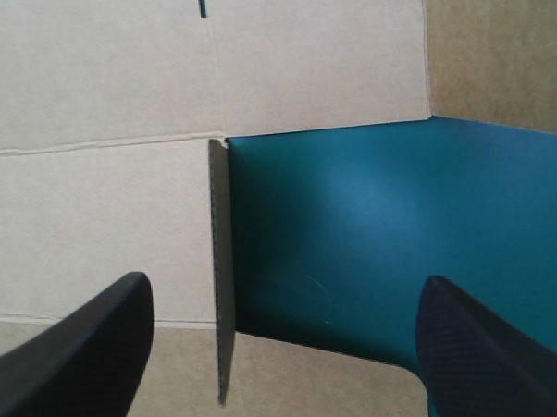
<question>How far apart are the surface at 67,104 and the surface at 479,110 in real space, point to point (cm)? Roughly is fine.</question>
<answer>21 cm</answer>
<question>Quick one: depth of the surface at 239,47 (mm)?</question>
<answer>217 mm</answer>
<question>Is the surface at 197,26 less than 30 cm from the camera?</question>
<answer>Yes</answer>
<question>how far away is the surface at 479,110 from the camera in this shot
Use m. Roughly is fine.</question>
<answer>0.20 m</answer>
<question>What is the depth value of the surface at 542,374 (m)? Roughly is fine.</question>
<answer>0.08 m</answer>
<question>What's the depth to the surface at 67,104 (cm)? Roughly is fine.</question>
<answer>25 cm</answer>
